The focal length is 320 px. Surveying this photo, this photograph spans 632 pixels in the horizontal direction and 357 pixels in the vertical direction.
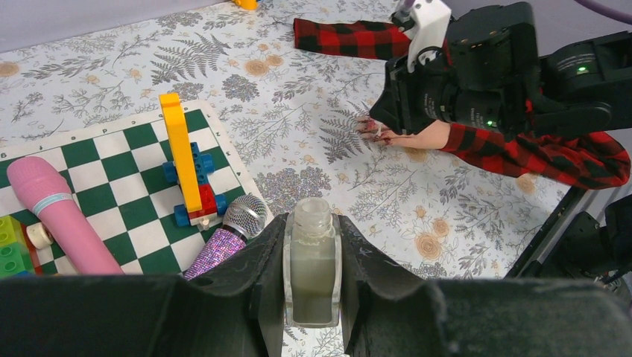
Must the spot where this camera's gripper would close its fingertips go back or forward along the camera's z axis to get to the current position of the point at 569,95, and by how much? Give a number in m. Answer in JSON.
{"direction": "forward", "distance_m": 0.128}

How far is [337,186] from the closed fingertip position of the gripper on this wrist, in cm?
33.8

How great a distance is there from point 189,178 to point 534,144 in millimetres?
579

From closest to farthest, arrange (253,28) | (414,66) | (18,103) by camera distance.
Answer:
(414,66)
(18,103)
(253,28)

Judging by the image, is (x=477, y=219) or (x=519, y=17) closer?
(x=519, y=17)

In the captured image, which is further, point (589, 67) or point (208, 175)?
point (208, 175)

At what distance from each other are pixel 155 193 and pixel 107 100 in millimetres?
171

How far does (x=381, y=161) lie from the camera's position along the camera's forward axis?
0.53 meters

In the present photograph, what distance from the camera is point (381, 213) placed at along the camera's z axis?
480 millimetres

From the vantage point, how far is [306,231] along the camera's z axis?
0.368 feet

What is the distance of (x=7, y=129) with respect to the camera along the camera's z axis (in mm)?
407

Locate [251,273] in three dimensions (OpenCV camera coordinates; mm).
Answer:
(-17, 23, 81)

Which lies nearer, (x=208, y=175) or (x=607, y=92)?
(x=607, y=92)

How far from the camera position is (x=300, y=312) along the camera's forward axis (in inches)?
4.48

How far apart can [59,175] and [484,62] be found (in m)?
0.46

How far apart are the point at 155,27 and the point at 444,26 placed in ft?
1.58

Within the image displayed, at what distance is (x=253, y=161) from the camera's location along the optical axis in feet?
1.54

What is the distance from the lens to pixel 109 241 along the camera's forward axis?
36.9 cm

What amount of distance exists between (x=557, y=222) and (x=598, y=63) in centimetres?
37.4

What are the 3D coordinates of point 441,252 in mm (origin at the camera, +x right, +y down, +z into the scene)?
(183, 104, 472)

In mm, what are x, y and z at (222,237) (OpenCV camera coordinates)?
(-107, 63, 362)

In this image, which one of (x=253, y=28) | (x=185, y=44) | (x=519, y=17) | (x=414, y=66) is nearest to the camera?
(x=519, y=17)

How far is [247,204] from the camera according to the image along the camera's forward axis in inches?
15.05

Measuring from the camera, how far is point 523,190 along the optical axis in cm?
57.6

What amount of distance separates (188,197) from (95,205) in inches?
5.53

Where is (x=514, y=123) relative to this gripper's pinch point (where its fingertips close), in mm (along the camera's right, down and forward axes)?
(203, -78, 174)

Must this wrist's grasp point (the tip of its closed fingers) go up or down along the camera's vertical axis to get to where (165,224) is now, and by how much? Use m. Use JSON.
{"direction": "down", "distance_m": 0.034}
